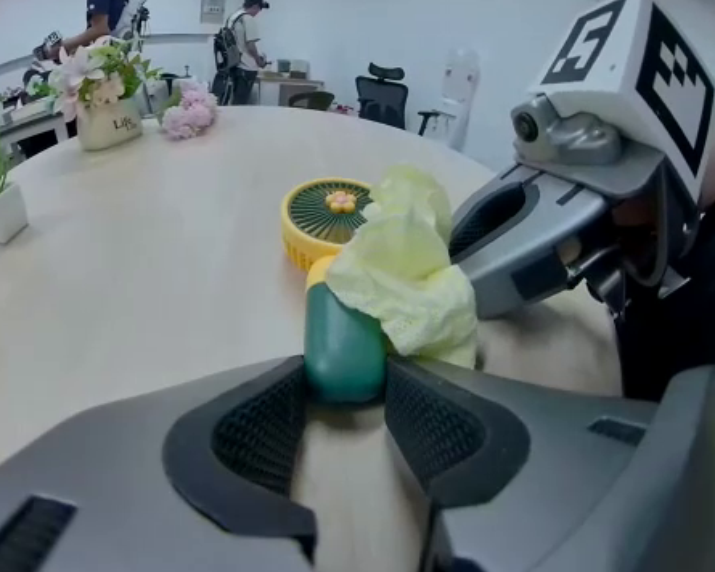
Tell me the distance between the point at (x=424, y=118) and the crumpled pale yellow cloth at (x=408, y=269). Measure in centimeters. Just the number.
235.0
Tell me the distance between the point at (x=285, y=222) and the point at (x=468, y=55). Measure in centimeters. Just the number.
278.8
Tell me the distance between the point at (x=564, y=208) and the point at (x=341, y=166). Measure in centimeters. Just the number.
29.2
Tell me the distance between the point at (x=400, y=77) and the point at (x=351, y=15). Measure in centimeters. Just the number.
140.2
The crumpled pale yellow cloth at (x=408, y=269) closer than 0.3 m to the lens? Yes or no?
yes
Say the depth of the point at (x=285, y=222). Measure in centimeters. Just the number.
12.5
